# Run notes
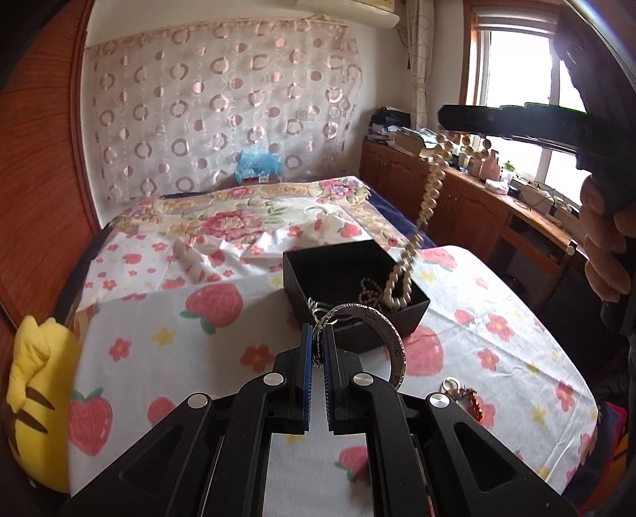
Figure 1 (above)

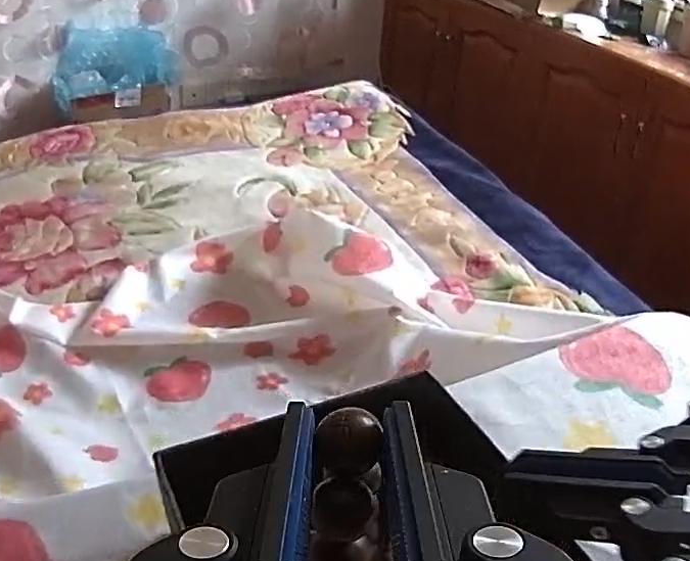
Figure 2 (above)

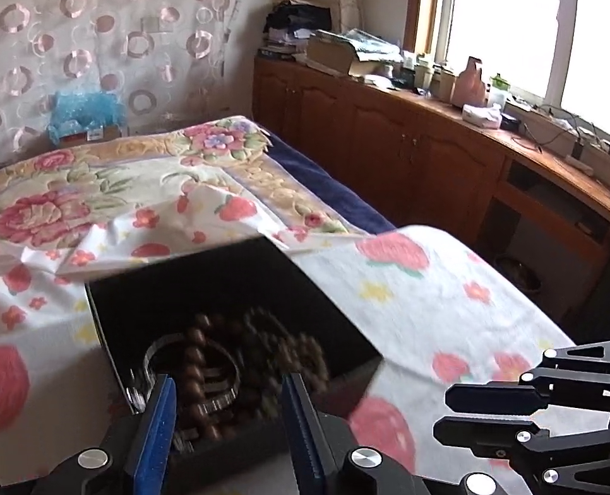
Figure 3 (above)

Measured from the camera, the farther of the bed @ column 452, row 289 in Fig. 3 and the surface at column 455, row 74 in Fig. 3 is the surface at column 455, row 74 in Fig. 3.
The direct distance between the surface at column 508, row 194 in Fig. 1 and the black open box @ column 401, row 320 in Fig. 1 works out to 154 cm.
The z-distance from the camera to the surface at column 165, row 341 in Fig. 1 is 23 cm.
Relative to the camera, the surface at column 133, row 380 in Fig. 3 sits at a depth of 20 cm.
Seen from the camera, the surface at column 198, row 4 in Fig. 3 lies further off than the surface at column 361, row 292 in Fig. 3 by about 135 cm.
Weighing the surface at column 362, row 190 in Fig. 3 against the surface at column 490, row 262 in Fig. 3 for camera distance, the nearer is the surface at column 490, row 262 in Fig. 3.
